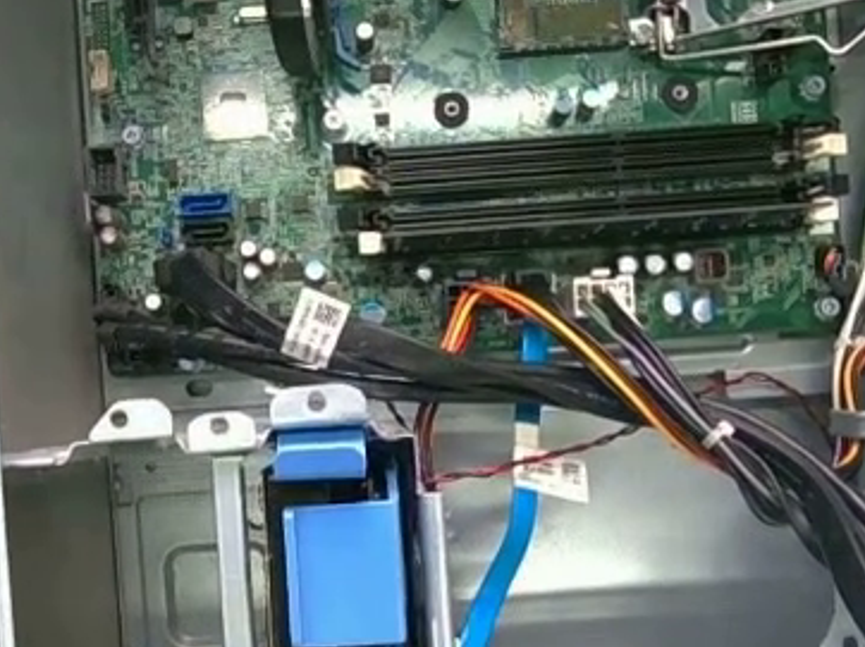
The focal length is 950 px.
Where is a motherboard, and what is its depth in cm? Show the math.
Pixel: (385, 79)
Endpoints: (87, 88), (830, 88)
Size in the image = 830 − 87 = 743 px
Actual size ≈ 24.4 cm
Depth = focal length × actual size / size in the image = 950 × 24.4 / 743 = 31.2 cm
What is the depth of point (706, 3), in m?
0.31
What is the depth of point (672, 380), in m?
0.26
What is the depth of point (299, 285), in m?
0.31
